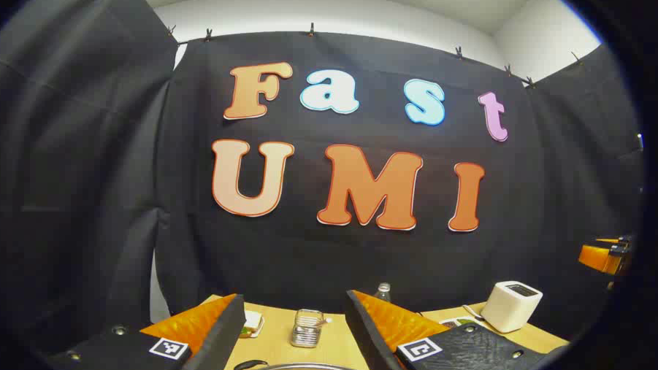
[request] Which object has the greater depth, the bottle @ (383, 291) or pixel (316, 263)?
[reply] Pixel (316, 263) is deeper.
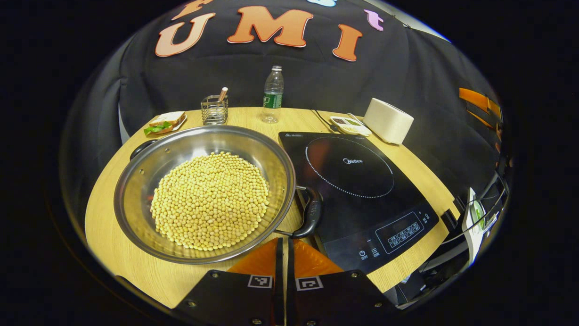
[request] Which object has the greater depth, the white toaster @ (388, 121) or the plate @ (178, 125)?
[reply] The white toaster is deeper.
